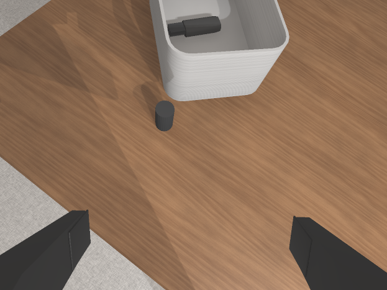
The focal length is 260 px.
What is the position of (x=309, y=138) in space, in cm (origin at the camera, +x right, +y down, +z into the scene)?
(12.4, -0.7, 28.0)

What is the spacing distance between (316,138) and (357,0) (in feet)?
0.753

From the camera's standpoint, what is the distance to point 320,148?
27.8 cm

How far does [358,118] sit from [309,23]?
137mm

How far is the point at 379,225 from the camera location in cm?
25.8

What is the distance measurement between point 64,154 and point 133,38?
0.147 m

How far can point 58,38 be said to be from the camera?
281mm

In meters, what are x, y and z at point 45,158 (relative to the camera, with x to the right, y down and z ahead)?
(-0.133, 0.012, 0.238)

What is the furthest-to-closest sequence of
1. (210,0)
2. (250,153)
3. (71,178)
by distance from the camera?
1. (210,0)
2. (250,153)
3. (71,178)

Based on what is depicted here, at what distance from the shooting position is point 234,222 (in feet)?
0.789

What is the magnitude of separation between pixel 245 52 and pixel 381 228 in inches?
8.53

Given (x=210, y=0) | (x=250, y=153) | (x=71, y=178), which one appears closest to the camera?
(x=71, y=178)

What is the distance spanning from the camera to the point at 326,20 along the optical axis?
343 mm

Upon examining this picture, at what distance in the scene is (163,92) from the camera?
0.905 feet

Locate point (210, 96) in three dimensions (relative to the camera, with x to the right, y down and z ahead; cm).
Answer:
(1.8, -5.1, 27.7)

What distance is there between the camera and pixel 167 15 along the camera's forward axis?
12.08 inches

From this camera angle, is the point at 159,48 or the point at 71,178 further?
the point at 159,48

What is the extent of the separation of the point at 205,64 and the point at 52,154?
159 millimetres

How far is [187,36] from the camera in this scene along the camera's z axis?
0.296m

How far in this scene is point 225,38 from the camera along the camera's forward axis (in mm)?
307

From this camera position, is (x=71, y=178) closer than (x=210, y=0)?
Yes

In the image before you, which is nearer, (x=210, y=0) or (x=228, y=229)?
(x=228, y=229)

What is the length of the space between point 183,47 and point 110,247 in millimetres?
995
